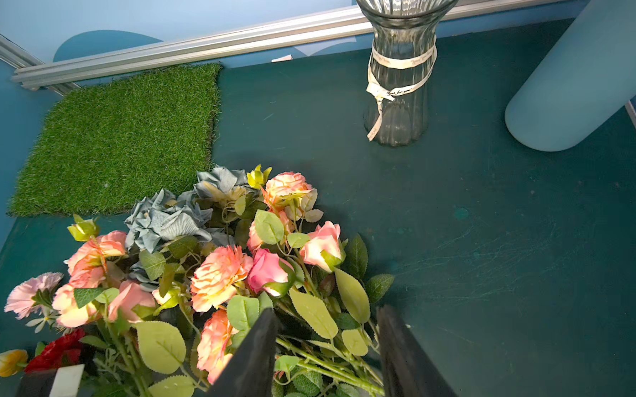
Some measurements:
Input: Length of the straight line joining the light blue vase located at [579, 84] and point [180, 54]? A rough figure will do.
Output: 632mm
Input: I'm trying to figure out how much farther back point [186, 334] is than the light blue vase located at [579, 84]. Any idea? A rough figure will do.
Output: 71mm
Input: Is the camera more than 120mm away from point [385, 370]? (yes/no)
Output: No
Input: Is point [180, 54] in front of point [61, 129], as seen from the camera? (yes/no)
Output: Yes
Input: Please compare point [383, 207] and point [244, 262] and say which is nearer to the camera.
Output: Point [244, 262]
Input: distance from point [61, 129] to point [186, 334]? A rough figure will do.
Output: 652mm
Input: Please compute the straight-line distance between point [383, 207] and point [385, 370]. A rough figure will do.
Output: 298mm
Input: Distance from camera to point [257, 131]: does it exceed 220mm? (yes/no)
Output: Yes
